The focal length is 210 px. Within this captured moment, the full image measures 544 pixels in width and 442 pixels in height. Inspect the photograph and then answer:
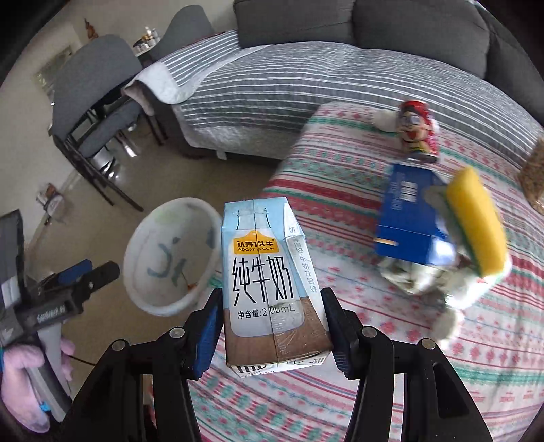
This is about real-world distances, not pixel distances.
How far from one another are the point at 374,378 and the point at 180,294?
0.427m

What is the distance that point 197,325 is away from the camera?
8.1 centimetres

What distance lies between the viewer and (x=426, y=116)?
0.186 m

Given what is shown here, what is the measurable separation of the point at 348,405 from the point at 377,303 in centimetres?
9.7

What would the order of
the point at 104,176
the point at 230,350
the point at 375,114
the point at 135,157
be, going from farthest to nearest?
1. the point at 135,157
2. the point at 104,176
3. the point at 375,114
4. the point at 230,350

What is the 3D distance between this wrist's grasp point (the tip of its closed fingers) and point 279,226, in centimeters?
4.5

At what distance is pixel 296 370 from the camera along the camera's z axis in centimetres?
15.5

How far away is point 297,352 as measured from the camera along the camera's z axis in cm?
8.3

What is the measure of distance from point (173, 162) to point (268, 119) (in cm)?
72.6

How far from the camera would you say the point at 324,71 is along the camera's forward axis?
0.361 metres

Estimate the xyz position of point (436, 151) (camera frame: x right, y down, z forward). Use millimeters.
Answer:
(209, -112, 190)

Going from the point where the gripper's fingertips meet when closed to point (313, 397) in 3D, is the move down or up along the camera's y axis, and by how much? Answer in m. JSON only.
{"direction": "down", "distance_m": 0.098}

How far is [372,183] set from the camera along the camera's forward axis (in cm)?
23.2

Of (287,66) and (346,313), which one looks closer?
(346,313)

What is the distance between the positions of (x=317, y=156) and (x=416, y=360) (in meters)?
0.272

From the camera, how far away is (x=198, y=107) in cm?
54.8

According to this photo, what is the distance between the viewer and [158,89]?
506mm

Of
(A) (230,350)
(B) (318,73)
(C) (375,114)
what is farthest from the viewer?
(B) (318,73)

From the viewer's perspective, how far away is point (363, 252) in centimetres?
19.5

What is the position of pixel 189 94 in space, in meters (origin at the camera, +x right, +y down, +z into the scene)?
(-0.267, -0.462, 0.515)

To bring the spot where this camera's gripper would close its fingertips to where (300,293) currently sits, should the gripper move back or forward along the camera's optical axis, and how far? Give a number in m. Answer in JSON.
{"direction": "back", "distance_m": 0.028}

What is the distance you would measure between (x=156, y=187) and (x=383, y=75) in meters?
1.025

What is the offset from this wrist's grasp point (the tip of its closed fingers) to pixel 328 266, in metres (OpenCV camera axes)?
(0.053, -0.010, 0.068)

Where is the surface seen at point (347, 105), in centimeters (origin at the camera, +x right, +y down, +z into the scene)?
(13.8, -24.7, 31.5)

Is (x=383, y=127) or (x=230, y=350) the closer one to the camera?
(x=230, y=350)

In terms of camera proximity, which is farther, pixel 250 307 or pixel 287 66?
pixel 287 66

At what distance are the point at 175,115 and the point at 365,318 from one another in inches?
33.20
